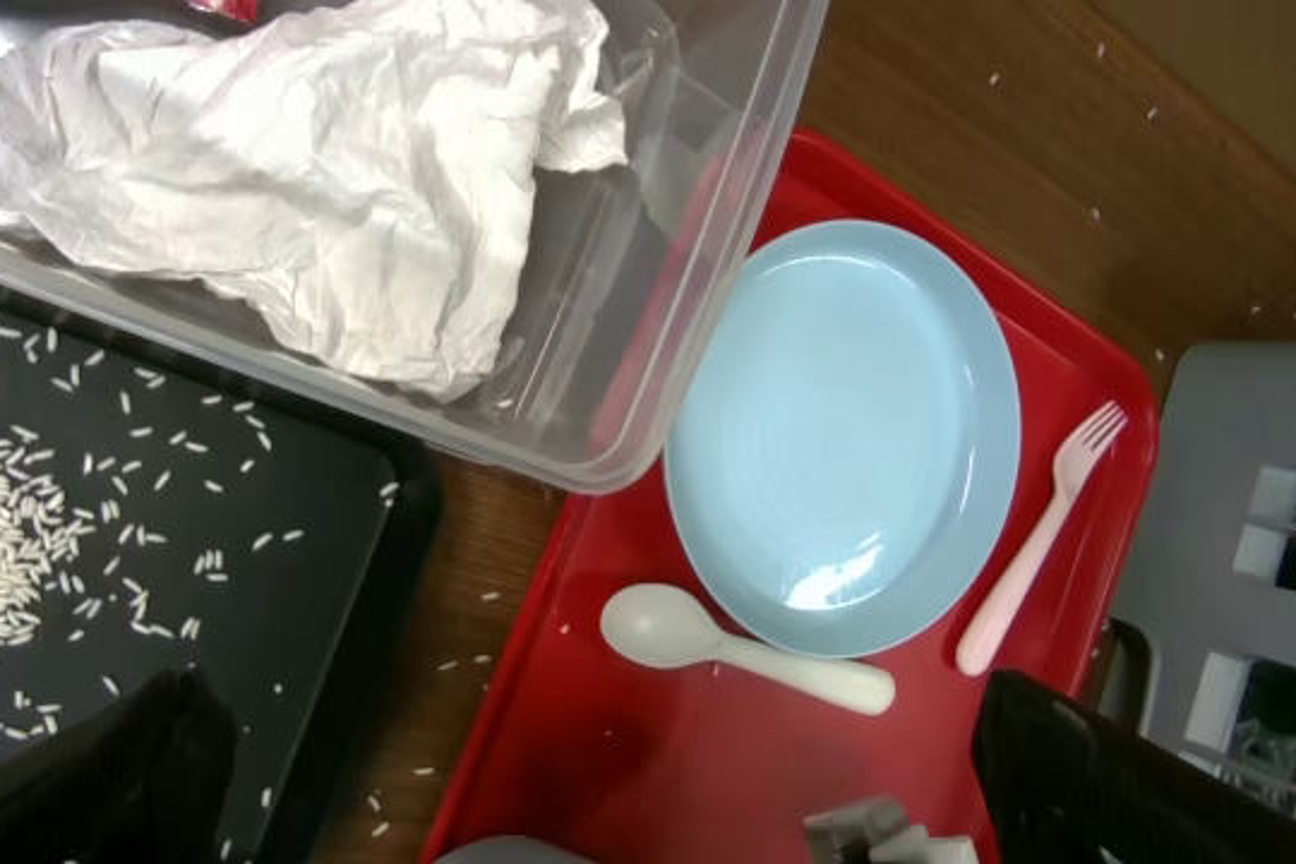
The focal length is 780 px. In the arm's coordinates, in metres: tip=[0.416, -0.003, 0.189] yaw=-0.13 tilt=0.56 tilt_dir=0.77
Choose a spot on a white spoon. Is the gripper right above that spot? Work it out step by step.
White spoon: pixel (663, 634)
Where the gripper would land: (404, 514)
Offset right in the picture ≈ 0.100 m
Offset up in the picture ≈ -0.052 m
Picture right, in the arm's axes = (cos(yaw), sin(yaw)) = (cos(-0.13), sin(-0.13)) = (0.992, -0.130)
Picture up, in the arm's axes = (-sin(yaw), cos(yaw)) = (0.130, 0.992)
Move = offset right · picture right + offset up · picture up = 0.100 · (0.992, -0.130) + (-0.052) · (0.130, 0.992) = (0.092, -0.065) m
Goal = tip + move = (0.416, -0.003) + (0.092, -0.065) = (0.508, -0.068) m
Length of the move = √(0.092² + (-0.065)²) = 0.113 m
Lined up (within 0.02 m)? 0.113 ≥ 0.02, so no
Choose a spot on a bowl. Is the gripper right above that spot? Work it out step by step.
Bowl: pixel (846, 433)
Where the gripper would land: (404, 514)
Offset right in the picture ≈ 0.192 m
Offset up in the picture ≈ 0.028 m
Picture right, in the arm's axes = (cos(yaw), sin(yaw)) = (cos(-0.13), sin(-0.13)) = (0.992, -0.130)
Picture up, in the arm's axes = (-sin(yaw), cos(yaw)) = (0.130, 0.992)
Move = offset right · picture right + offset up · picture up = 0.192 · (0.992, -0.130) + 0.028 · (0.130, 0.992) = (0.194, 0.003) m
Goal = tip + move = (0.416, -0.003) + (0.194, 0.003) = (0.610, 0.000) m
Length of the move = √(0.194² + 0.003²) = 0.194 m
Lined up (within 0.02 m)? 0.194 ≥ 0.02, so no
